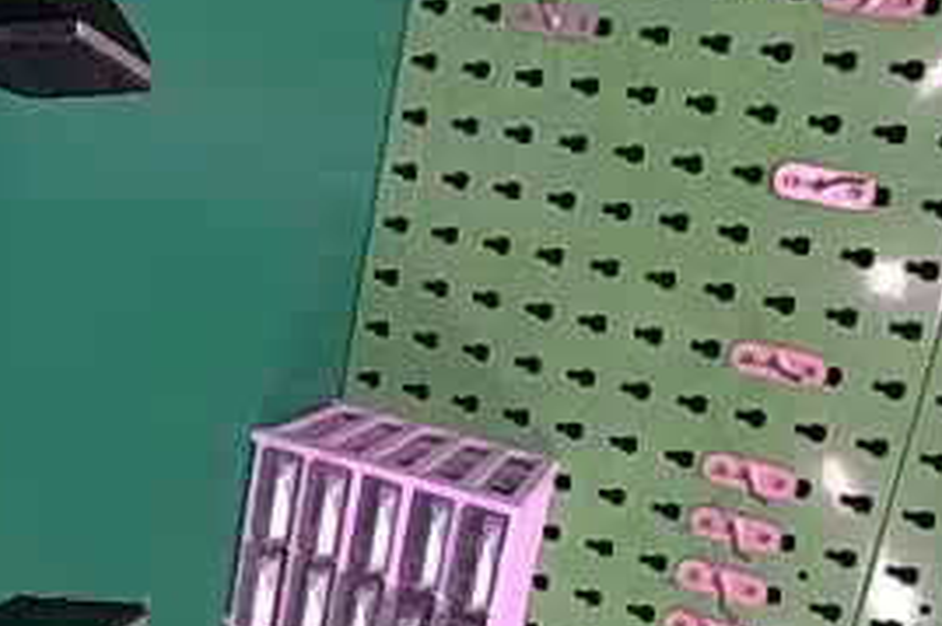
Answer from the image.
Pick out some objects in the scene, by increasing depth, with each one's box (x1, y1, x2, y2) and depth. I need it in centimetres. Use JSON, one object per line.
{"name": "pink pegboard hook", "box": [770, 161, 879, 213], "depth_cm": 61.8}
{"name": "pink pegboard hook", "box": [728, 339, 830, 388], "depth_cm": 63.6}
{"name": "pink pegboard hook", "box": [704, 455, 798, 504], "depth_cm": 64.6}
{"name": "pink pegboard hook", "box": [690, 507, 784, 560], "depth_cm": 65.4}
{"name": "pink pegboard hook", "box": [676, 560, 774, 609], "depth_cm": 66.3}

